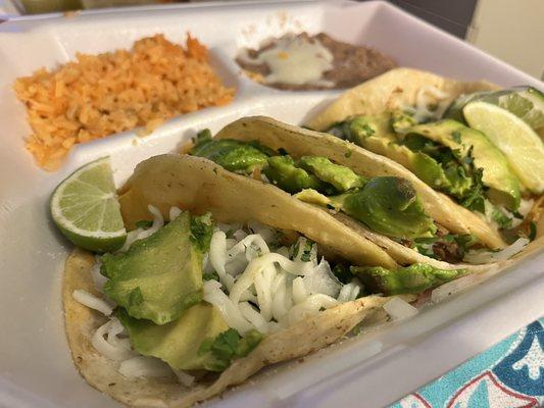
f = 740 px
(1) The lime wedge located at (90, 208): how wide (mm)? Roughly is fine. Write numbers in words.
Solution: twenty-seven millimetres
(2) Roughly how long would you say the melted cheese is (mm)? Roughly is fine. Write numbers in words.
Solution: fifty-five millimetres
(3) camera to the white cheese shreds located at (237, 290) distance pls
[mm] Roughly is fine. Write numbers in words.
Solution: two hundred fifty-five millimetres
(4) Quick check: how far is the white cheese shreds located at (237, 290) from the green avocado chunk located at (381, 207) (mm)? Roughly is fine. Write numbers in words.
Solution: fifty-eight millimetres
